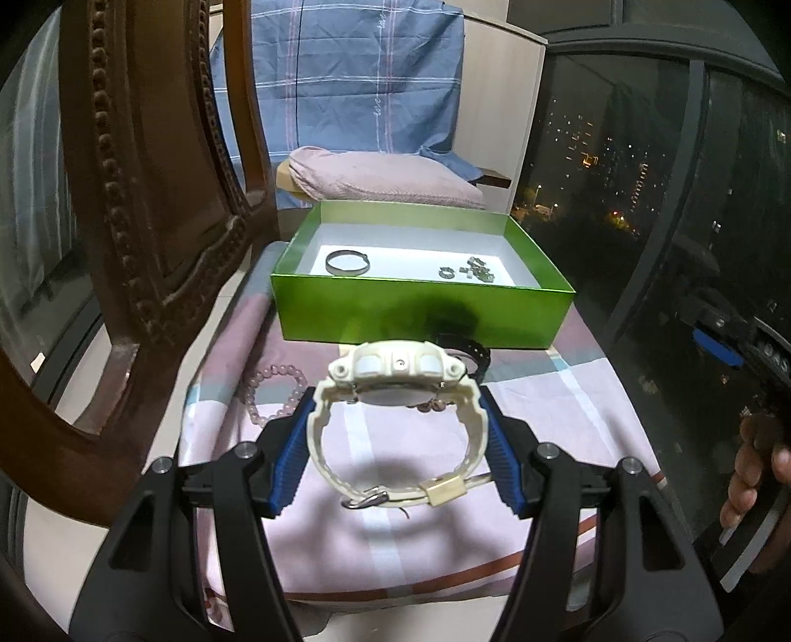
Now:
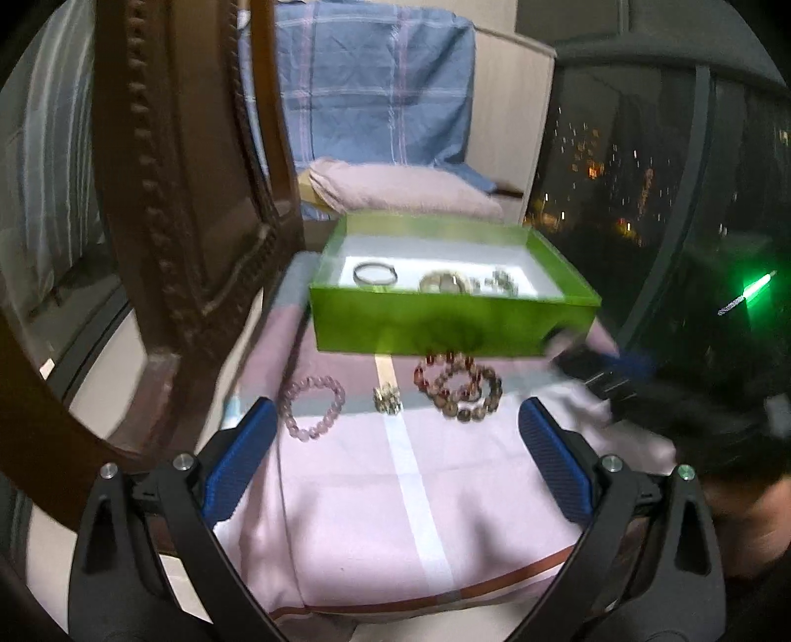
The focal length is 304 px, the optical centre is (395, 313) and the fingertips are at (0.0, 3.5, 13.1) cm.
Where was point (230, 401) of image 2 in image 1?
[192, 389]
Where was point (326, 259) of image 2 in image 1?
[294, 248]
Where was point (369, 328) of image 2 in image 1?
[336, 316]
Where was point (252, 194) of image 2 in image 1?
[220, 187]
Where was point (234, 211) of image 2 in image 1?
[199, 204]
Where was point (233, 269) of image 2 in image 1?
[196, 261]
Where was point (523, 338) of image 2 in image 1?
[496, 327]
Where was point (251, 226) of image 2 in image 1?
[218, 218]
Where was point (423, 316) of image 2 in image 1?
[392, 304]
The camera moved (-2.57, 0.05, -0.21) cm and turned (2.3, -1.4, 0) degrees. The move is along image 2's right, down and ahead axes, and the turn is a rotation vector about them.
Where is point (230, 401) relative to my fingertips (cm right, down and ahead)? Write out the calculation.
Same point in image 1: (192, 389)
Lens distortion: too large to triangulate
Depth by eye ~ 17.3 cm
Right of the camera ~ -10.9 cm
Down from the camera ~ 5.8 cm
From the fingertips = (right, down, depth) - fingertips = (-10.9, 5.8, 17.3) - (0.0, 3.5, 13.1) = (-10.9, 2.3, 4.2) cm
Between the fingers? no
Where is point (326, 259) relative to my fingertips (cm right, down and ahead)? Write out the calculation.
Same point in image 1: (294, 248)
Lens distortion: too large to triangulate
Depth by eye ~ 29.7 cm
Right of the camera ~ -6.9 cm
Down from the camera ~ -5.4 cm
From the fingertips = (right, down, depth) - fingertips = (-6.9, -5.4, 29.7) - (0.0, 3.5, 13.1) = (-6.9, -8.9, 16.6) cm
Between the fingers? no
